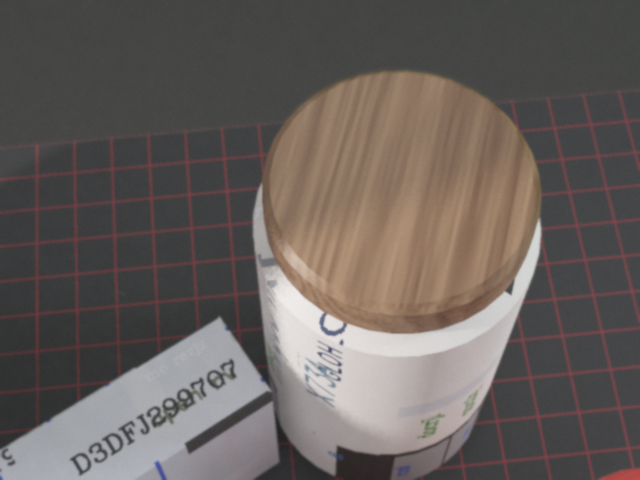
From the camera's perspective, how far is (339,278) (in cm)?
26.4

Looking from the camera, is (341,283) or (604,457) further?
(604,457)

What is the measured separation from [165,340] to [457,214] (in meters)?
0.17

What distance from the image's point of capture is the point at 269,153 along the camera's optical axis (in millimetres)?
280

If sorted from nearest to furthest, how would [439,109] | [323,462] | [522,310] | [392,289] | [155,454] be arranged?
[392,289] → [439,109] → [155,454] → [323,462] → [522,310]

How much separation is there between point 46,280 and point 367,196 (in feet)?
0.60

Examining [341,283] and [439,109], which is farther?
[439,109]

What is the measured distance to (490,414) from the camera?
0.40m

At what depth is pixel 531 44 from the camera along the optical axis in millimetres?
1265

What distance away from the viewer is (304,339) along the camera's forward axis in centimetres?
29.0

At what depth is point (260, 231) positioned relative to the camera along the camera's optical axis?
0.950 feet

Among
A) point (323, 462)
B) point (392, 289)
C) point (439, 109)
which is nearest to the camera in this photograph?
point (392, 289)

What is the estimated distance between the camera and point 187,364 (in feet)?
1.08

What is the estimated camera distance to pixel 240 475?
0.37 meters

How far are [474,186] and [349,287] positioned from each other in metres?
0.04

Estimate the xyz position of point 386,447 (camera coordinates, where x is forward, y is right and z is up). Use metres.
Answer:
(0.344, 0.019, -0.061)

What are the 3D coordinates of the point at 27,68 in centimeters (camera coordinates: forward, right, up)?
(125.1, -31.1, 18.2)

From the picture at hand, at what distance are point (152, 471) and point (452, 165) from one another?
11.9 cm

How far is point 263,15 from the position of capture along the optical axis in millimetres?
1282

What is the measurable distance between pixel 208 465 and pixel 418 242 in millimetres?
116

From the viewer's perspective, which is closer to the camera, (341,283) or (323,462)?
(341,283)

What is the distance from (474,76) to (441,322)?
1006mm

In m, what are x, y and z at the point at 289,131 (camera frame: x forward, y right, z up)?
(0.281, -0.007, 0.026)
